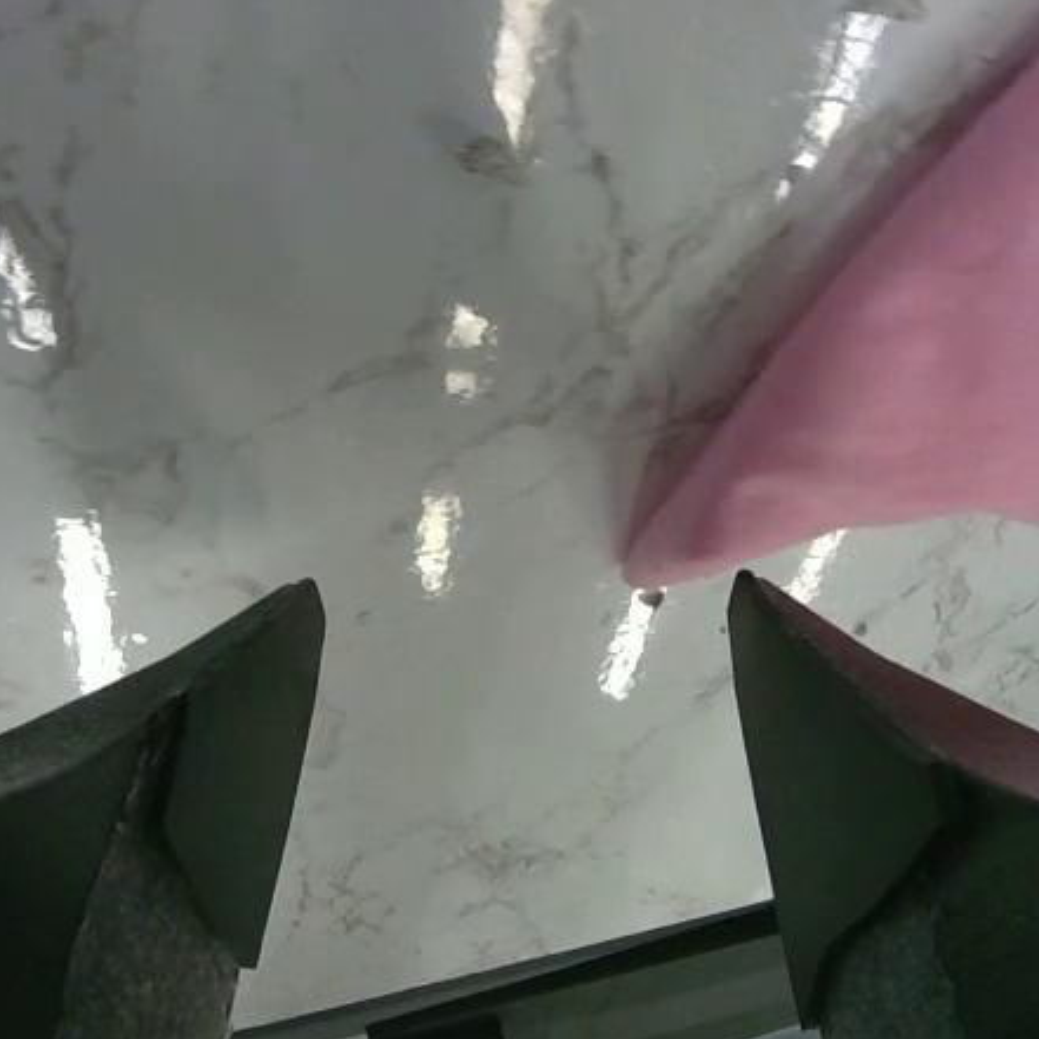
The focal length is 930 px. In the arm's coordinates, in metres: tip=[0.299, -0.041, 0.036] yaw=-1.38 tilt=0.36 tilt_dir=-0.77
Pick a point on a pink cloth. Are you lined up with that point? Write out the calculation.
Pink cloth: at (1037, 347)
Spot straight below the gripper: (473, 491)
Offset right in the image ≈ 0.097 m
Offset up in the image ≈ 0.026 m
Image right, in the arm's axes = (cos(yaw), sin(yaw)) = (cos(-1.38), sin(-1.38)) = (0.190, -0.982)
Image up, in the arm's axes = (-sin(yaw), cos(yaw)) = (0.982, 0.190)
Move = offset right · image right + offset up · image up = 0.097 · (0.190, -0.982) + 0.026 · (0.982, 0.190) = (0.044, -0.090) m
Goal = tip + move = (0.299, -0.041) + (0.044, -0.090) = (0.343, -0.131) m
Distance to move = √(0.044² + (-0.090)²) = 0.100 m
Lined up (within 0.02 m)? 0.100 ≥ 0.02, so no
